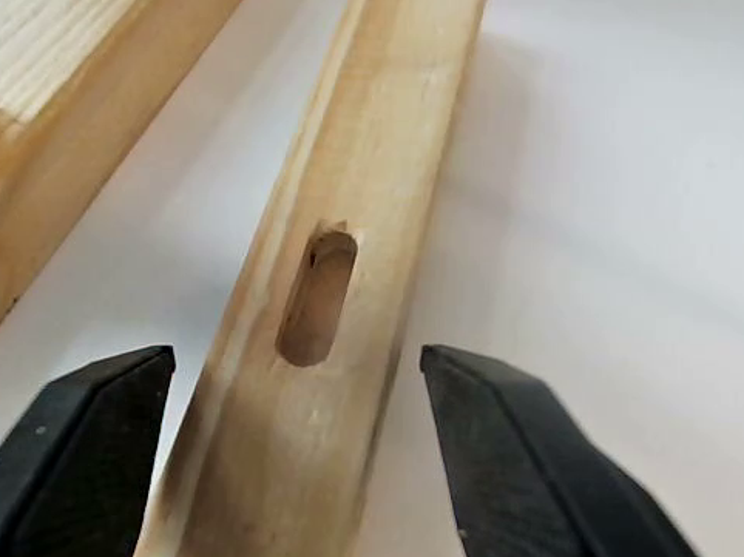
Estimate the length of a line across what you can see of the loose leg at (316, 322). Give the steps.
True span ≈ 3.7 cm
Edge pixels: (232, 300), (399, 344)
Span in the image = sqrt((399 - 232)^2 + (344 - 300)^2) = 173 px
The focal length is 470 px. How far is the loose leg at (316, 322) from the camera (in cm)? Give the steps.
Distance from the camera = focal length * true span / span in the image = 470 * 3.7 / 173 = 10.1 cm
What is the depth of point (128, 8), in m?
0.13
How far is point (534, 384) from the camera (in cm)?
7.1
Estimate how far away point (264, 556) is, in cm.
8.2
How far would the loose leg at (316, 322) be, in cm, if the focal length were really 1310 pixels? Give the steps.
Distance from the camera = focal length * true span / span in the image = 1310 * 3.7 / 173 = 28.0 cm
